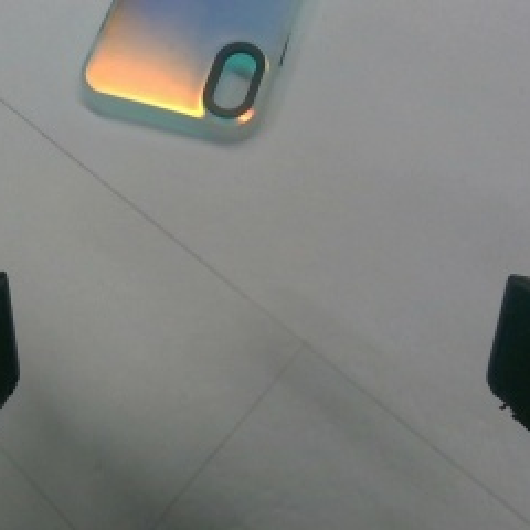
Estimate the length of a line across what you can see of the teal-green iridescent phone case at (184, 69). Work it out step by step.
Real span ≈ 7.8 cm
Edge pixels: (85, 69), (277, 69)
Apparent span = 277 - 85 = 192 px
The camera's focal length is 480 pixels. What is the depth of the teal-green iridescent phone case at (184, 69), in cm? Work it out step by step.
Distance = focal length * real span / apparent span = 480 * 7.8 / 192 = 19.5 cm
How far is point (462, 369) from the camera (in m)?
0.155
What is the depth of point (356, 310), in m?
0.163
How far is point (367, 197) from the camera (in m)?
0.175
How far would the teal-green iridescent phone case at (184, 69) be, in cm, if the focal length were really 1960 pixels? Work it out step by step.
Distance = focal length * real span / apparent span = 1960 * 7.8 / 192 = 79.6 cm
